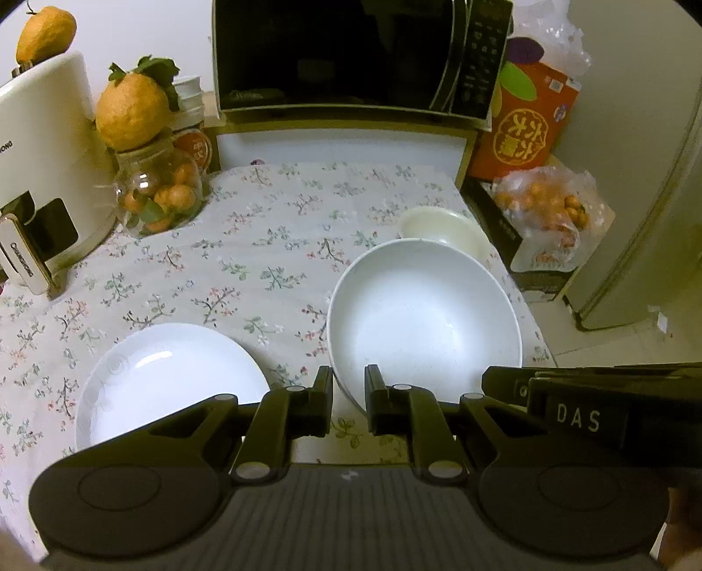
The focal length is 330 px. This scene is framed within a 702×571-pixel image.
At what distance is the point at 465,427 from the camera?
84mm

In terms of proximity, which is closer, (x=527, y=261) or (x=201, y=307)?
(x=201, y=307)

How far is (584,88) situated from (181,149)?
2.787 ft

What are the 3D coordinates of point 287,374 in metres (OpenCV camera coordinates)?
(-0.052, 0.067, 0.272)

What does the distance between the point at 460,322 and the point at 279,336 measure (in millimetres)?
171

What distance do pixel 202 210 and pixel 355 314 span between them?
0.333 metres

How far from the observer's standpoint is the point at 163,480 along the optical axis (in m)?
0.050

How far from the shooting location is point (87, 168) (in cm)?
29.0

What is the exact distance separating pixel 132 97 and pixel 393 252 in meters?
0.328

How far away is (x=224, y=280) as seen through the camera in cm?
33.4

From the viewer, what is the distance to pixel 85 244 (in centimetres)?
32.8

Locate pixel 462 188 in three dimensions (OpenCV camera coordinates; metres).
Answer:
(0.298, -0.282, 0.776)

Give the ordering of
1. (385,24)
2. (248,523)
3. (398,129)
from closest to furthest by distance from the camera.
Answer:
(248,523) → (385,24) → (398,129)

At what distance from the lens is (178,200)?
0.367 meters

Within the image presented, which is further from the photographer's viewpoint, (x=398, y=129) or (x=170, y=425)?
(x=398, y=129)

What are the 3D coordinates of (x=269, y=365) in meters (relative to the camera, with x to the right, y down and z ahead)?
(-0.069, 0.060, 0.275)

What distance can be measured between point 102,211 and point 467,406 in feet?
1.554

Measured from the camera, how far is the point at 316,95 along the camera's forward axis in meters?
0.402

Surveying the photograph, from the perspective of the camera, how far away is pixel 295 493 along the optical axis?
52 mm

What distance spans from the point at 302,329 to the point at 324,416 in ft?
0.684

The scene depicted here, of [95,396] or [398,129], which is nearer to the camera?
[95,396]

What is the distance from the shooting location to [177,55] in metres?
0.464

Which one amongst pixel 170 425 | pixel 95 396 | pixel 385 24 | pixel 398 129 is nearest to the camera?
pixel 170 425
